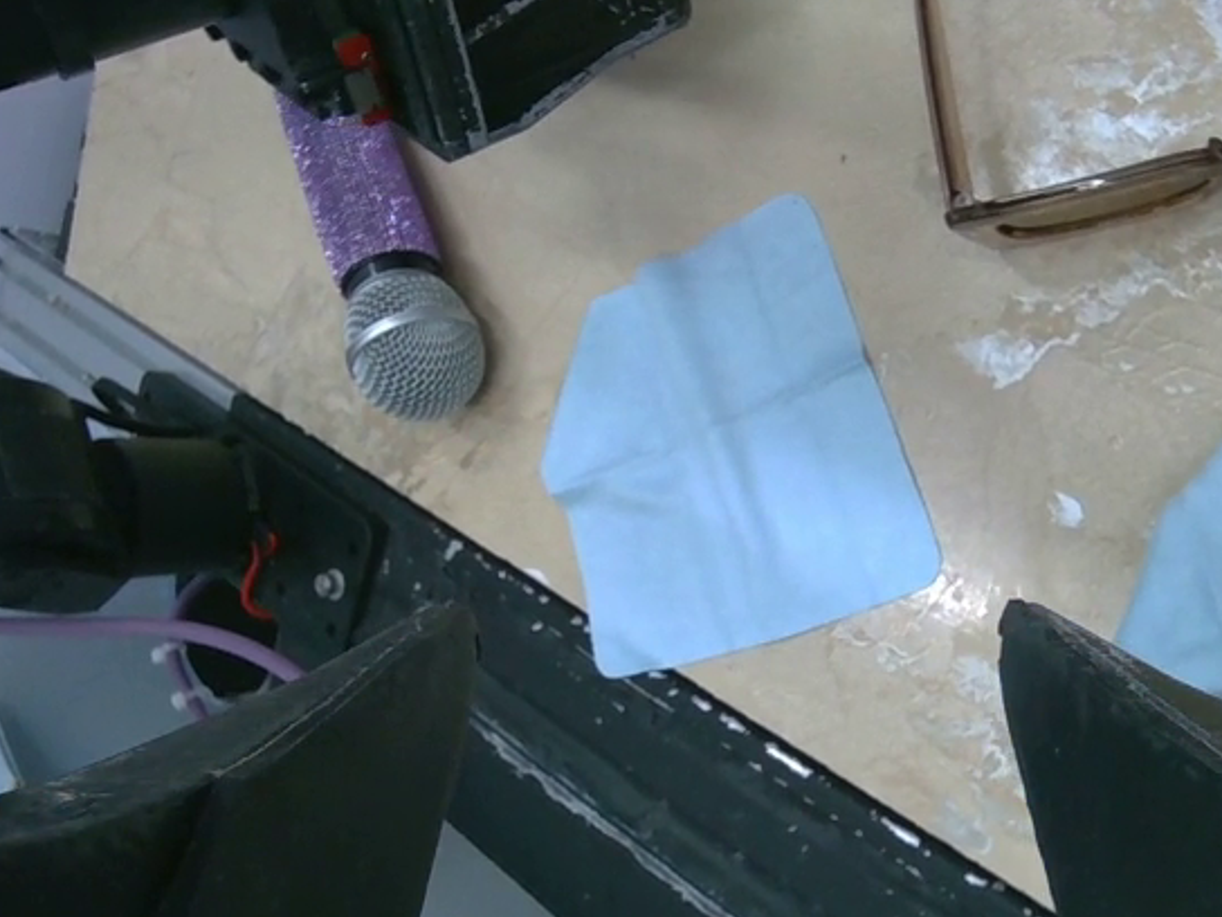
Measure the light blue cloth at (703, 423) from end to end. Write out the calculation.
Actual size ~ 13.7 cm
Endpoints: (648, 265), (779, 639)
Size in pixels = sqrt((779 - 648)**2 + (639 - 265)**2) = 396 px
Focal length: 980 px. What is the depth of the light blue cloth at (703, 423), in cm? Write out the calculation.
Distance from the camera = focal length * actual size / size in pixels = 980 * 13.7 / 396 = 33.9 cm
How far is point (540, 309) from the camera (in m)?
0.37
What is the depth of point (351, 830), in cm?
10.5
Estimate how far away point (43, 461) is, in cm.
36.1
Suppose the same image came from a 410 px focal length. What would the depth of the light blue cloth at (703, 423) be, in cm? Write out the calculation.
Distance from the camera = focal length * actual size / size in pixels = 410 * 13.7 / 396 = 14.2 cm
